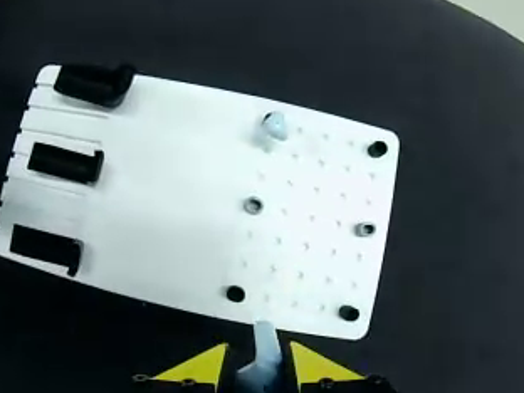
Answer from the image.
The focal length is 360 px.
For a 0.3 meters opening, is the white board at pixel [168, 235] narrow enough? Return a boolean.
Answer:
True
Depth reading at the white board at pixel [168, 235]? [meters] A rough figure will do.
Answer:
0.24 meters or so.
